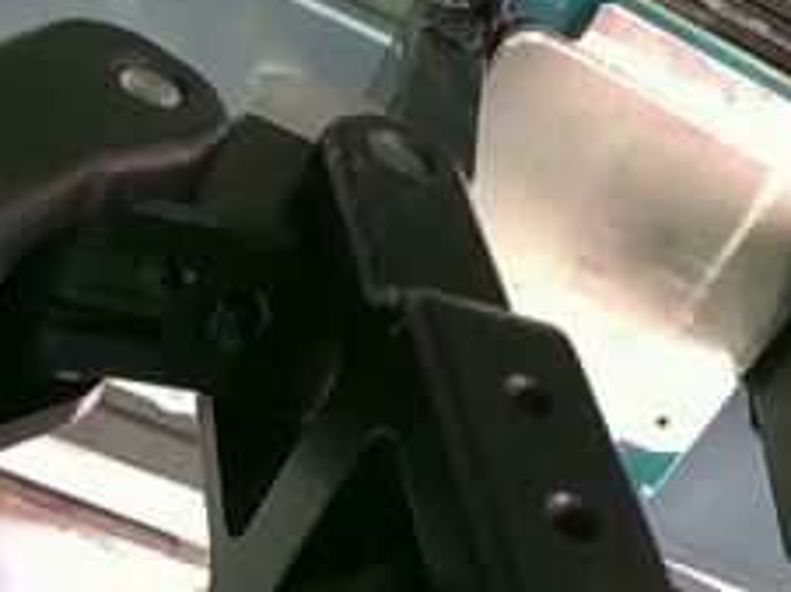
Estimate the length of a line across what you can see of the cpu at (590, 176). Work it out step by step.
Actual size ≈ 4.2 cm
Opposite edges: (479, 90), (778, 322)
Apparent size = √((778 − 479)² + (322 − 90)²) = 378 px
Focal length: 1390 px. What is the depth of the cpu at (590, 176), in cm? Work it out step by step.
Distance = focal length × actual size ÷ apparent size = 1390 × 4.2 ÷ 378 = 15.4 cm
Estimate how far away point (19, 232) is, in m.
0.091
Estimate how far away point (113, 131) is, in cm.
10.1
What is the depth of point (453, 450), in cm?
8.2
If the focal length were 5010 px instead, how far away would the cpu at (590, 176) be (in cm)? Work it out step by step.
Distance = focal length × actual size ÷ apparent size = 5010 × 4.2 ÷ 378 = 55.7 cm
